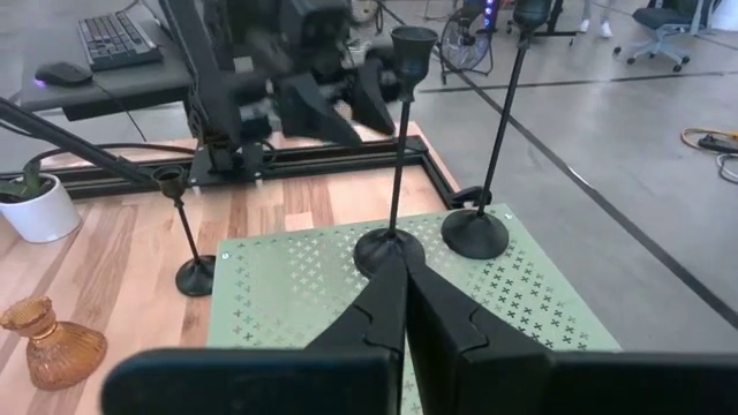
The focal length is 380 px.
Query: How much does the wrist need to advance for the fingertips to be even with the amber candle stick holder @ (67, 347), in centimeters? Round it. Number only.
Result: 22
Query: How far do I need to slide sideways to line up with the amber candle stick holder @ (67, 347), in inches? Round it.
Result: left 13
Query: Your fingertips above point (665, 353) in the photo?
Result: yes
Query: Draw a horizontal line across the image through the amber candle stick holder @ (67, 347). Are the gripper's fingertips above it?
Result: yes
